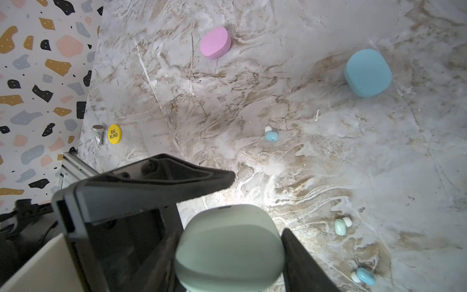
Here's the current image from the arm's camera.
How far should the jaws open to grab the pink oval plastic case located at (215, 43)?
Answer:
6cm.
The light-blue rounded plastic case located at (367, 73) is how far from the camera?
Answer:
22cm.
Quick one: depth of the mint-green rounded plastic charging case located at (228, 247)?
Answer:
8cm.
